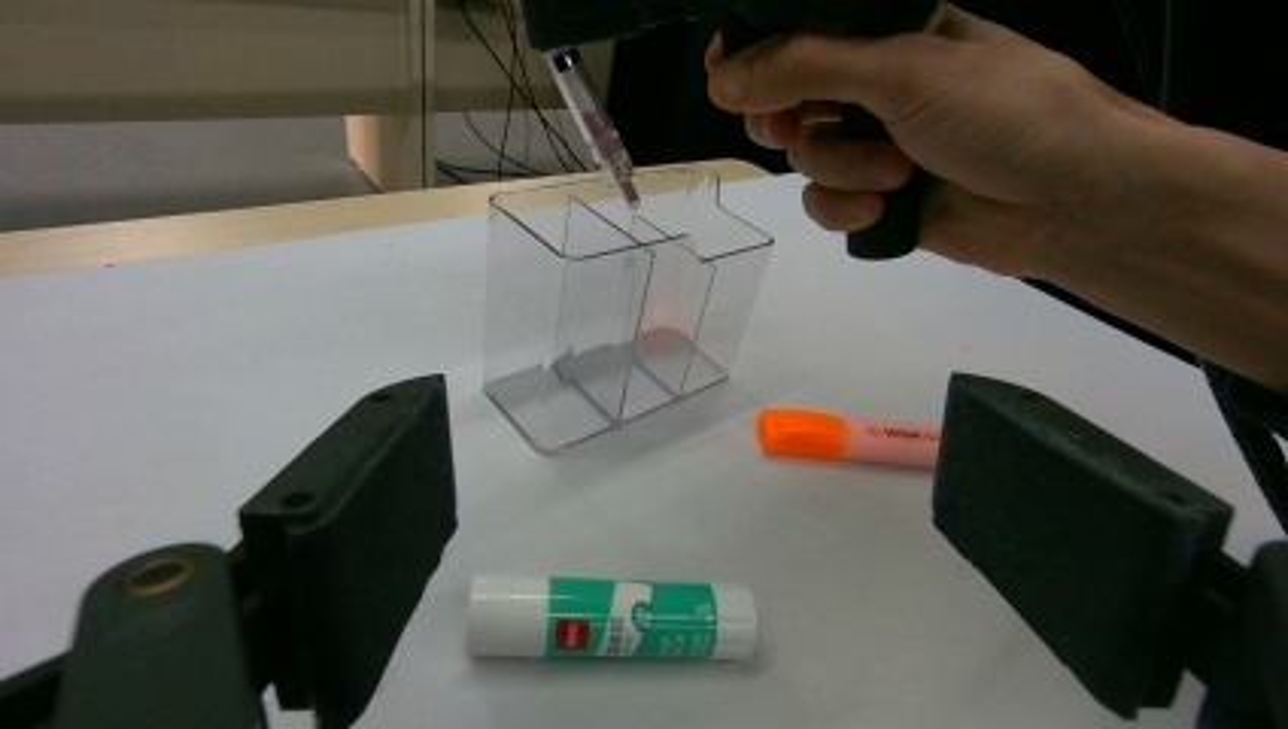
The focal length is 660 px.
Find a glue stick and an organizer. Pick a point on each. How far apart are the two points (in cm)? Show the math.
Glue stick: pixel (539, 615), depth: about 21.1 cm
Organizer: pixel (624, 284), depth: about 26.5 cm
Offset across the image: about 11.5 cm
Depth offset = 26.5 - 21.1 = 5.4 cm
Straight-line distance = sqrt(offset across the image^2 + depth offset^2) = sqrt(11.5^2 + 5.4^2) = 12.7 cm
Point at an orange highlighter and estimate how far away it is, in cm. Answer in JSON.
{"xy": [803, 432], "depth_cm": 32.5}
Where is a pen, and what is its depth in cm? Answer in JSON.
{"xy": [596, 129], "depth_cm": 23.7}
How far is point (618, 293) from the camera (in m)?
0.265
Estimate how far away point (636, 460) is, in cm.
30.9
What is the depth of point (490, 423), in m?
0.313
